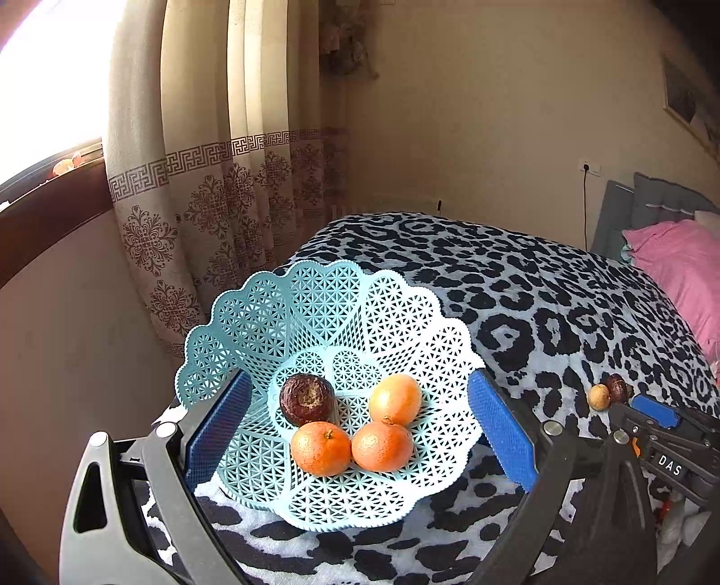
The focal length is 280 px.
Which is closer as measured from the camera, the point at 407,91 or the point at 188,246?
the point at 188,246

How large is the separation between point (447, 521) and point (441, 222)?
1.526 feet

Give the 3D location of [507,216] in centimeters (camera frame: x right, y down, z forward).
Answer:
(89.7, -47.1, 143.8)

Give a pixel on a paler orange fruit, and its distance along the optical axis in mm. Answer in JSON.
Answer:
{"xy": [395, 399], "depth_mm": 178}

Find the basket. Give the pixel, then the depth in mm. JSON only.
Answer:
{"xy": [346, 406], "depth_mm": 204}

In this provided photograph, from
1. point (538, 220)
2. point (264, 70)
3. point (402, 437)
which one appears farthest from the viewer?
point (538, 220)

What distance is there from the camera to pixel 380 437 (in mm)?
147

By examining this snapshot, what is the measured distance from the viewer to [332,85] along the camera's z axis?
1172 millimetres

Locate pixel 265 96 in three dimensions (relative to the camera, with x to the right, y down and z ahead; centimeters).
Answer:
(-28.9, -62.5, 66.9)

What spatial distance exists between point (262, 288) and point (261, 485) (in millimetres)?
160

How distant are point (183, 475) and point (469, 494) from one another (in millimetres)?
178

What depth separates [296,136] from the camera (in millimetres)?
958

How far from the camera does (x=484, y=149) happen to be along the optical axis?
1284mm

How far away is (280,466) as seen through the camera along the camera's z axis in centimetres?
15.4

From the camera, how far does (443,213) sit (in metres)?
1.56

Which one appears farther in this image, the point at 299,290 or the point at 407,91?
the point at 407,91

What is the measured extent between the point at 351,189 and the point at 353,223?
1.26 meters

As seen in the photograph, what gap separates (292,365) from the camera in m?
0.23

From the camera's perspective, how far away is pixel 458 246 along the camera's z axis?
1.383ft
